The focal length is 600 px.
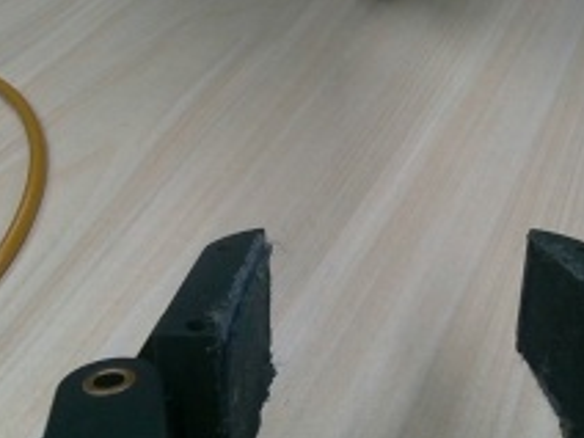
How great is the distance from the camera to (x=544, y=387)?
0.304 ft

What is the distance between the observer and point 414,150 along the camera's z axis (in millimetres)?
204

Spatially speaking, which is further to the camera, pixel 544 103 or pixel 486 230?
pixel 544 103

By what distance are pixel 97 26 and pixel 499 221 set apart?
18.7 cm

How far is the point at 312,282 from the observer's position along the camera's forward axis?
176mm

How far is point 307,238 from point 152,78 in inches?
3.94

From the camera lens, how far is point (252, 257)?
0.10 metres

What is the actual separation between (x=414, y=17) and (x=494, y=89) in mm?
53

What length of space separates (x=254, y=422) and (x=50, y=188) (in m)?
0.15

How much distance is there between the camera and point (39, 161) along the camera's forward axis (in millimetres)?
214

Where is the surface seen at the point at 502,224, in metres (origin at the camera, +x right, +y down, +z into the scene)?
(0.066, 0.002, 0.182)

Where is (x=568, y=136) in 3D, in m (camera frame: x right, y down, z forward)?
(0.097, -0.029, 0.201)

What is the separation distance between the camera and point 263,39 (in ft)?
0.82

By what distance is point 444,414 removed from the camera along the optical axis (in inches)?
5.82

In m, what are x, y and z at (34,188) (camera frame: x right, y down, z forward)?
(-0.084, -0.010, 0.206)

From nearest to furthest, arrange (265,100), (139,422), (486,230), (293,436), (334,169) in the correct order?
(139,422), (293,436), (486,230), (334,169), (265,100)

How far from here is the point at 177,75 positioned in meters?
0.24

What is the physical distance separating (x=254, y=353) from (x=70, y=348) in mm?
99

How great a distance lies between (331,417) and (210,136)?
0.11 m

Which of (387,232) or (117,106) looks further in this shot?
(117,106)

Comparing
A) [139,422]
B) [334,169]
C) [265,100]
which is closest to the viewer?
[139,422]

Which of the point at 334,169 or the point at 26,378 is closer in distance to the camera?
the point at 26,378

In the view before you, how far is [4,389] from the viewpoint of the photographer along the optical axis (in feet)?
0.54
